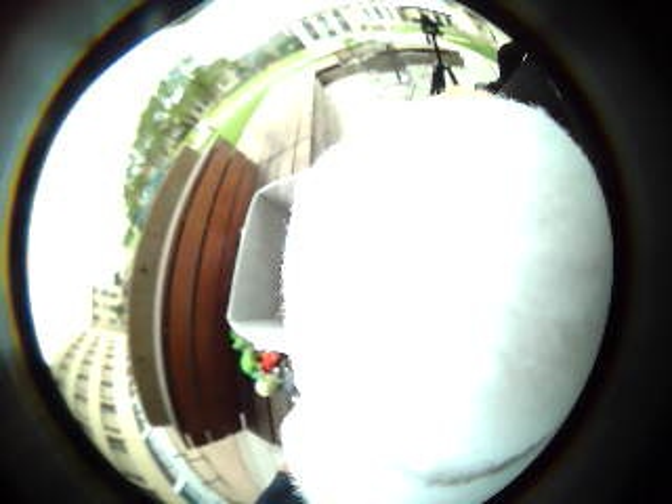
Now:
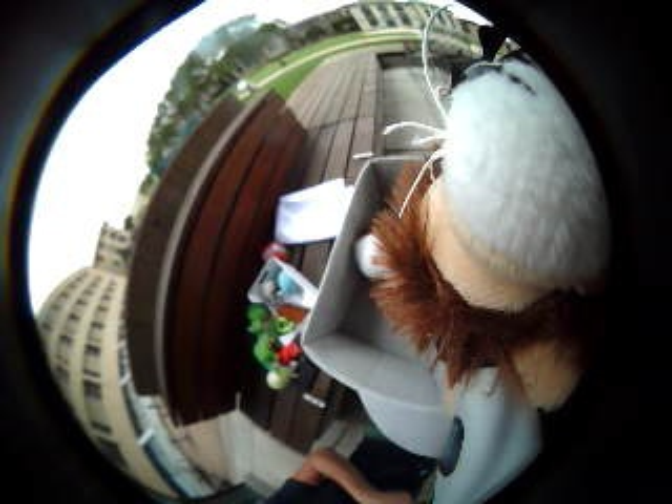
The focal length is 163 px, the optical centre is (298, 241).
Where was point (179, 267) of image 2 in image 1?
[165, 302]
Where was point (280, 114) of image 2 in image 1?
[231, 155]
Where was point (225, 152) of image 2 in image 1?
[188, 200]
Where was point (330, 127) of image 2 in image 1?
[276, 157]
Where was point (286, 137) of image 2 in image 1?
[240, 174]
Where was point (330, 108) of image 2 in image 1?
[275, 138]
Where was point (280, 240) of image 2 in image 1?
hidden
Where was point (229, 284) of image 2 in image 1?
[211, 313]
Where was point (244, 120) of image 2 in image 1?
[200, 170]
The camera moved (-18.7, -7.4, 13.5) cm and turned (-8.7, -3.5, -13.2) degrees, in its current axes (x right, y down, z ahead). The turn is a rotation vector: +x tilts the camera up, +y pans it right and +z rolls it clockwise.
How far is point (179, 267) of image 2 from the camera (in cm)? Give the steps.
Same point in image 1: (165, 302)
Lens distortion: too large to triangulate
Depth ≈ 69.1 cm
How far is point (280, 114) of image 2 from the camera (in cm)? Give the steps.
Same point in image 1: (231, 155)
Lens distortion: too large to triangulate
Depth ≈ 113.8 cm
